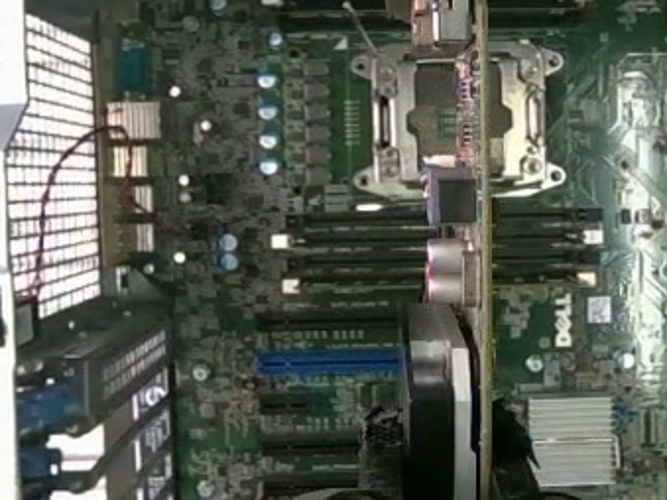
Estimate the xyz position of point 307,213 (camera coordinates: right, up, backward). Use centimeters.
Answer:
(-1.2, 1.8, -38.0)

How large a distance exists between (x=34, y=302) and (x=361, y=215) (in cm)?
16.4

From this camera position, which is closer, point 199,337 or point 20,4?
point 20,4

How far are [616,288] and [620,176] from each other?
0.06m

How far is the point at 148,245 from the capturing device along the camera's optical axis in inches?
14.72

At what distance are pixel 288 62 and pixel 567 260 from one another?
6.56 inches

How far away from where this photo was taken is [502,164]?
367 mm

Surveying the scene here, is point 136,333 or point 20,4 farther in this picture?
point 136,333

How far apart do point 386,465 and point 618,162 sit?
0.916 feet

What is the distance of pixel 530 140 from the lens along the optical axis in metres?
0.37

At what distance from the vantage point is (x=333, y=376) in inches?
15.27

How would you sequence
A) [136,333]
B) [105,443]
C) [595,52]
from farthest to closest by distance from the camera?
[595,52]
[136,333]
[105,443]

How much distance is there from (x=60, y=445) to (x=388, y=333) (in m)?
0.16

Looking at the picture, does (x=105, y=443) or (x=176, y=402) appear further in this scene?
(x=176, y=402)

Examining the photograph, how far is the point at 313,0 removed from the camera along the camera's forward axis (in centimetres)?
37.0

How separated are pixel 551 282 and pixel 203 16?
214 mm

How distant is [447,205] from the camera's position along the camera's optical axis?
144 mm

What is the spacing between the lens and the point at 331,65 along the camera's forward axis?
0.38 meters

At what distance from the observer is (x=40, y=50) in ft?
0.96

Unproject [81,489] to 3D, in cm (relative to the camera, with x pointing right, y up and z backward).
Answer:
(-8.9, -8.5, -28.8)

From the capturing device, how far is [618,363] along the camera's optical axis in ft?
1.23

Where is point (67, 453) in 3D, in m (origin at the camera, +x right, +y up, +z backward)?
(-0.094, -0.073, -0.290)

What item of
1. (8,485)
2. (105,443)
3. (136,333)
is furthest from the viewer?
(136,333)
